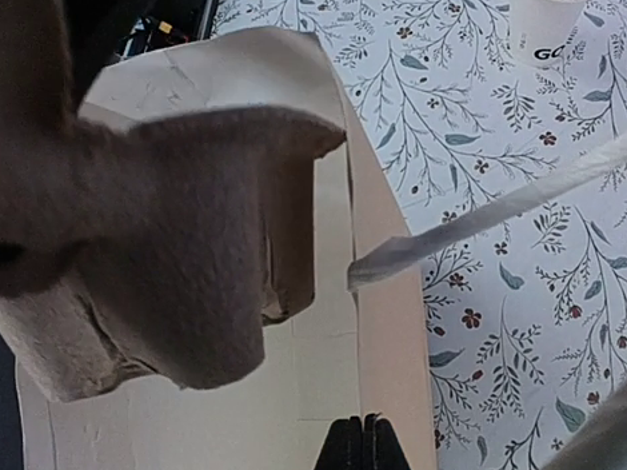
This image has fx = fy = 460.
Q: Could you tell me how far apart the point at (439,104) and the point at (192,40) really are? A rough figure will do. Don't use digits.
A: Thirty-two centimetres
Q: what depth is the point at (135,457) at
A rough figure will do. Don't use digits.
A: Thirteen centimetres
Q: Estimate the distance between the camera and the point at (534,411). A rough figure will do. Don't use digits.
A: Thirty-two centimetres
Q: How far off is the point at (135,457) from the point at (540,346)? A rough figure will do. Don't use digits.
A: Thirty-three centimetres
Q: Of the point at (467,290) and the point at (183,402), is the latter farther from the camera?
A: No
